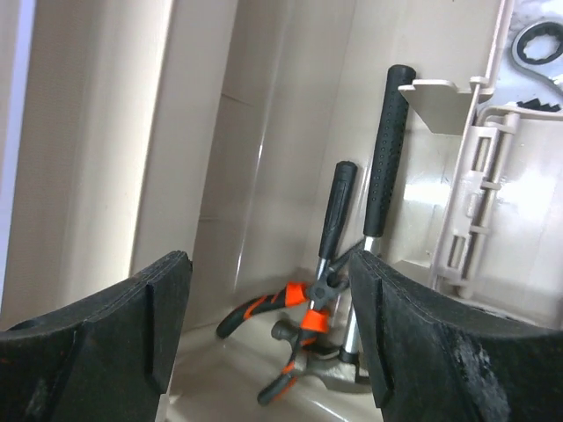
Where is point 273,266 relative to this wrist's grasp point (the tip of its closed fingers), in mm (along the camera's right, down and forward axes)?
(-4, 31, 177)

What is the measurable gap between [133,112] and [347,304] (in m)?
0.216

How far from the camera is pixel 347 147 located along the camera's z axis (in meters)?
0.288

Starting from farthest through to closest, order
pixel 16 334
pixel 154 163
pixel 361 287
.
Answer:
pixel 154 163, pixel 361 287, pixel 16 334

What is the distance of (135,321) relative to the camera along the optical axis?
94 mm

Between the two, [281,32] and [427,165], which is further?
[281,32]

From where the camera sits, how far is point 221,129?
298mm

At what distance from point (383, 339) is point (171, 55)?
163 millimetres

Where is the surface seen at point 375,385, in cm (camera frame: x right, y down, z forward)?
(3.0, 5.7, 11.4)

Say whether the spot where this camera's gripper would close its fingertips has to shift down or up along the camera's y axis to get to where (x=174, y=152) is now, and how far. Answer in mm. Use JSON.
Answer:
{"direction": "up", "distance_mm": 53}

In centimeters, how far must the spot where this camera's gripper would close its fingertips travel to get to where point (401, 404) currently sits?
7.7

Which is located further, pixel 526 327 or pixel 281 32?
pixel 281 32

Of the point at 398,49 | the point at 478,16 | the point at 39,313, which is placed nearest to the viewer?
the point at 478,16

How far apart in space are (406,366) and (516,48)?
236 mm

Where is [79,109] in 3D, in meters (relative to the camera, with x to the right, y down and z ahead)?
(-0.161, -0.081, 0.269)

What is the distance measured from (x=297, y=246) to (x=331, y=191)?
0.061m

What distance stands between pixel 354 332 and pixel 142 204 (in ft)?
0.566

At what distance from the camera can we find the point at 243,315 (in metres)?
0.298

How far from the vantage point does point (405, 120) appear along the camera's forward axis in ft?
0.824

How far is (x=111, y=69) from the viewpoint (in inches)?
10.17

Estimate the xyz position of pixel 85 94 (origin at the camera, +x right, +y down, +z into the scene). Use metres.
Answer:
(-0.155, -0.093, 0.268)

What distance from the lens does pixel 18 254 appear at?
10.75 inches

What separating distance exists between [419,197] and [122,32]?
25.1 centimetres

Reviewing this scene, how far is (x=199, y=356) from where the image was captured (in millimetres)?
328

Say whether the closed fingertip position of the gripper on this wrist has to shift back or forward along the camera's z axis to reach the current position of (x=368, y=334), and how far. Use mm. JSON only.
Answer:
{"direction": "back", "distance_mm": 27}

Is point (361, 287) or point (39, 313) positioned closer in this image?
point (361, 287)

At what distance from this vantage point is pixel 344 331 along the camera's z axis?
27.6 cm
